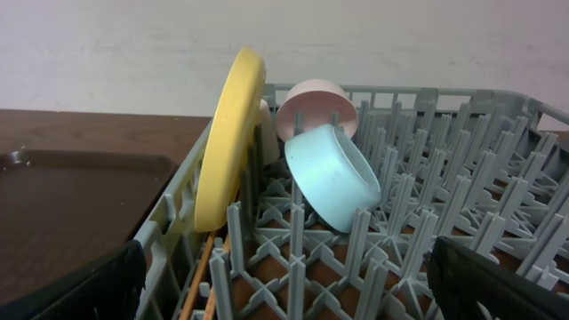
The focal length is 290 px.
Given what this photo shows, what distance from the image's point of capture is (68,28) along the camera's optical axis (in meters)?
0.556

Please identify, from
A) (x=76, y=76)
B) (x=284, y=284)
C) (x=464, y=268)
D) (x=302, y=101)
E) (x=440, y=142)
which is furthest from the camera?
(x=76, y=76)

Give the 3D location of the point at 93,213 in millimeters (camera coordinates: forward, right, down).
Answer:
(358, -236, 69)

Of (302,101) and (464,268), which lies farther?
(302,101)

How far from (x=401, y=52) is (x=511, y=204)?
34.6 cm

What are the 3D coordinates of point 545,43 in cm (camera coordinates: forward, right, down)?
(51.3, 47.2, -20.7)

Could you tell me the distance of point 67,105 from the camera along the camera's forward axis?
0.639 m

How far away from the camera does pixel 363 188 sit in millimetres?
264

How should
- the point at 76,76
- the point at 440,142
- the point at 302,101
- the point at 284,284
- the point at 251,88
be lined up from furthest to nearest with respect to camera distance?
the point at 76,76, the point at 440,142, the point at 302,101, the point at 284,284, the point at 251,88

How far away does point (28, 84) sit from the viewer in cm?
62.0

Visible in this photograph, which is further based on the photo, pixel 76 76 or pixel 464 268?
pixel 76 76

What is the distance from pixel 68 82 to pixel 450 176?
747mm

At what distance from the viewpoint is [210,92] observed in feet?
1.966

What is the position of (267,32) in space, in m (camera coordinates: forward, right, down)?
(0.532, -0.027, -0.234)

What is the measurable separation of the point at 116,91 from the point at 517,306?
0.706 meters

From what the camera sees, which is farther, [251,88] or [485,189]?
[485,189]

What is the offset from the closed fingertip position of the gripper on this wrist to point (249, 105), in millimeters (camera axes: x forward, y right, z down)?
(125, -25, -76)

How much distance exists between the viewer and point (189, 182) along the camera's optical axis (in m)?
0.277

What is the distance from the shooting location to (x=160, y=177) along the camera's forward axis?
1.395ft

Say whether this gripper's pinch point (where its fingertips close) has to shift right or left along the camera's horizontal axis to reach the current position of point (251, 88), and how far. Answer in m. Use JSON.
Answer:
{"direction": "left", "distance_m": 0.023}

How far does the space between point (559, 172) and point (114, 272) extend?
55.6 cm

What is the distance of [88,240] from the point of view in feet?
1.052

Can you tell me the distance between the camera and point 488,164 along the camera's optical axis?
1.076 ft

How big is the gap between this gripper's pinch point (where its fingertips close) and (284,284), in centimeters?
19.4

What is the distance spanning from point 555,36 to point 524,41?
48 millimetres

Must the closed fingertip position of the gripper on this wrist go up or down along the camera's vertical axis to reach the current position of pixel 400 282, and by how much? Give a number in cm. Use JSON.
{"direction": "down", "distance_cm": 8.0}

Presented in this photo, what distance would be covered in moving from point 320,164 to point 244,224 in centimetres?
11.1
